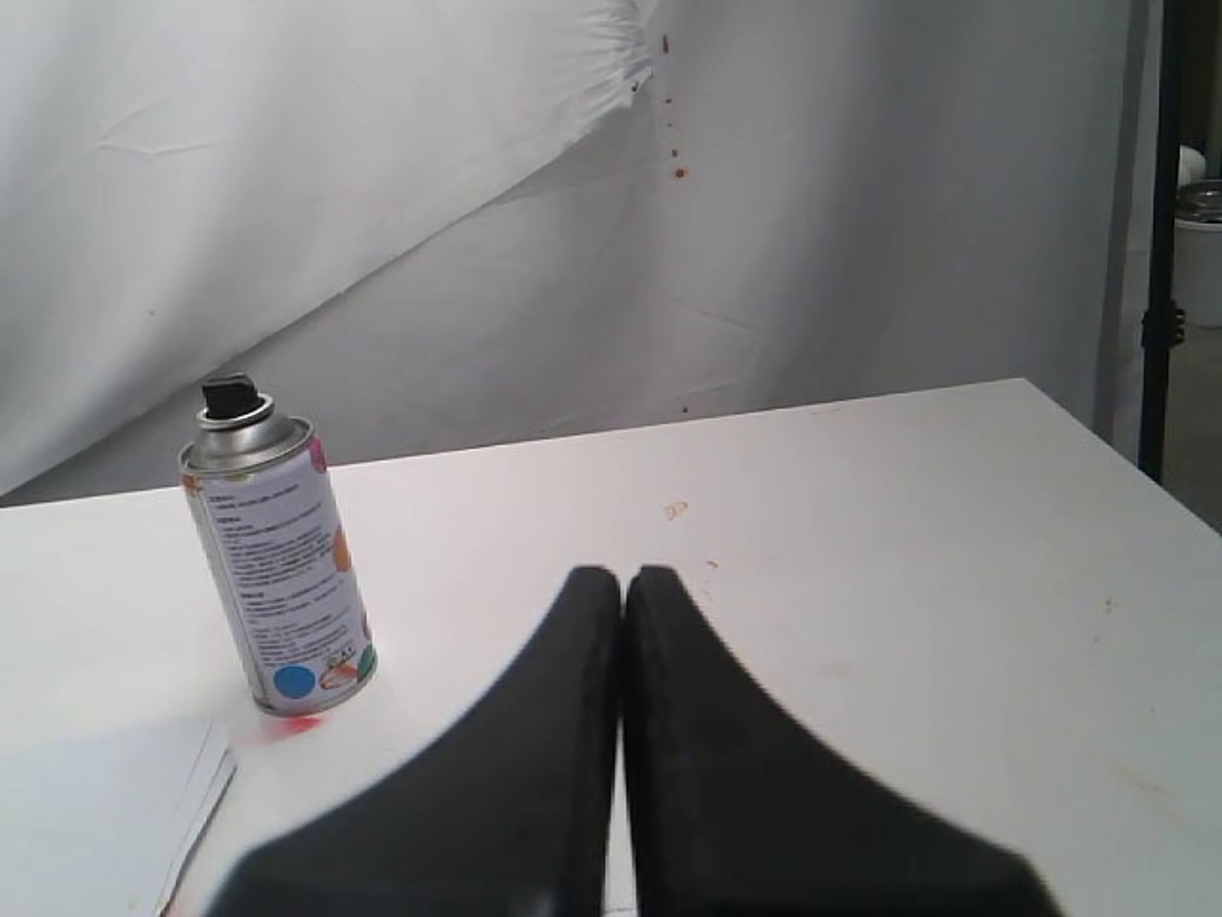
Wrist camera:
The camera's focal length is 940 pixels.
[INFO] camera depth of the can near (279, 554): 416 mm
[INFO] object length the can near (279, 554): 163 mm
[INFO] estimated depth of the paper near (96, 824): 398 mm
